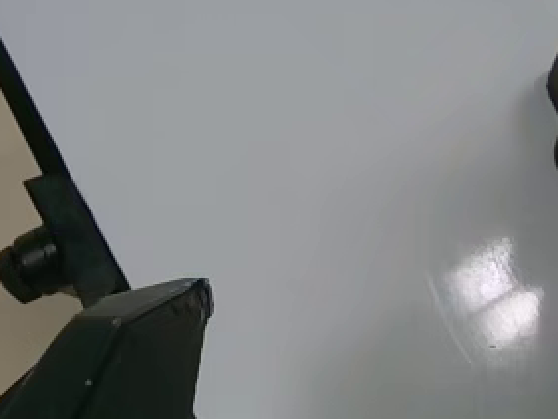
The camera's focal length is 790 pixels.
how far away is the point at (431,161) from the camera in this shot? I'd say 17.3 cm.
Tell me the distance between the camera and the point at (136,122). Estimated at 18.4 cm.
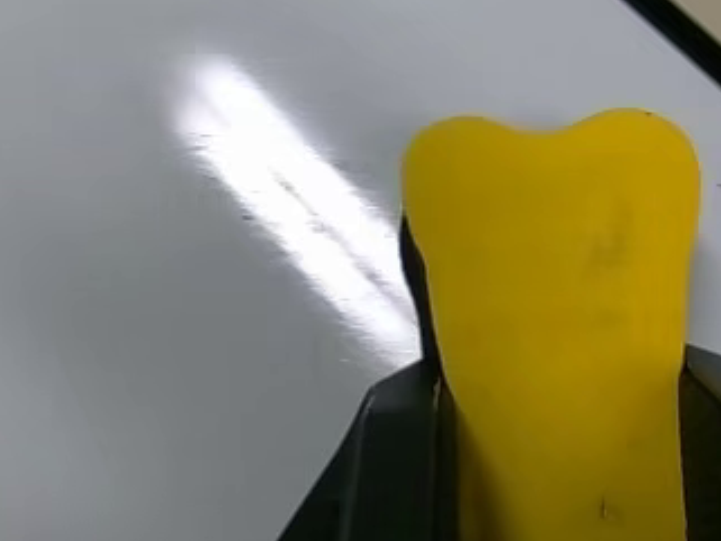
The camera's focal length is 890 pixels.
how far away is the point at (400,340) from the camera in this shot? I'd say 12.1 cm.
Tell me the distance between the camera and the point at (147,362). Estimated at 12.4 cm.
